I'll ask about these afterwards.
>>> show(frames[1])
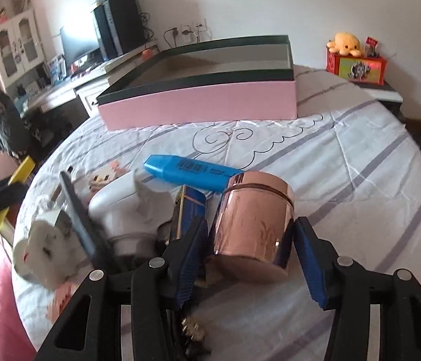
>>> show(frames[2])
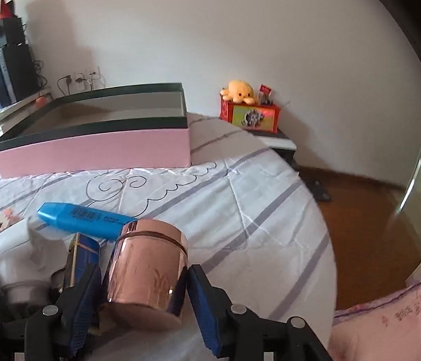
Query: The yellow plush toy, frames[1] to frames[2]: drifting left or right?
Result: left
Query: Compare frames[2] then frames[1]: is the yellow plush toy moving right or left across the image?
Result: right
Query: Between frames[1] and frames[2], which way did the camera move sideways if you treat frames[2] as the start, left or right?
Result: left
